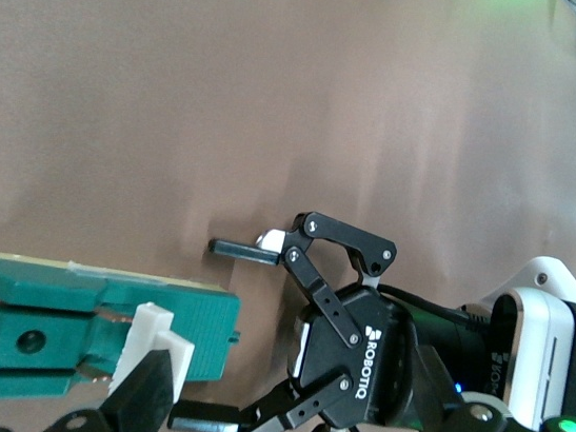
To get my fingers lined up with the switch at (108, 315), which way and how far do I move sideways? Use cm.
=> 7.9 centimetres left.
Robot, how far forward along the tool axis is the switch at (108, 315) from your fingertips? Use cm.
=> Around 1.0 centimetres.
